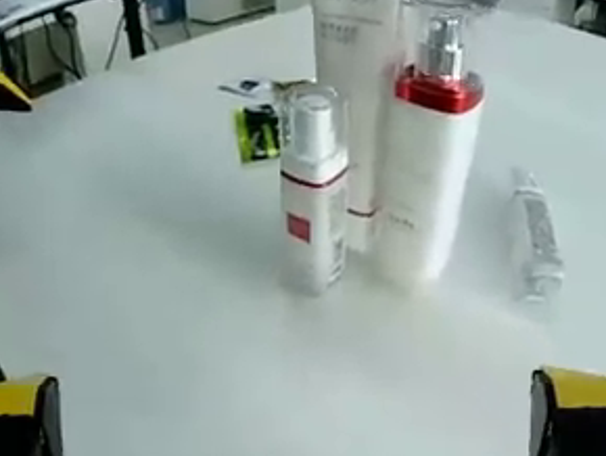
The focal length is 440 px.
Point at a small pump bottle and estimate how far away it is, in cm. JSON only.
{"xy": [312, 111], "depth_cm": 19.7}
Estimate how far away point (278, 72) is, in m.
0.58
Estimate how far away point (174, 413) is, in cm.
19.4
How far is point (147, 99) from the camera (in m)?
0.53
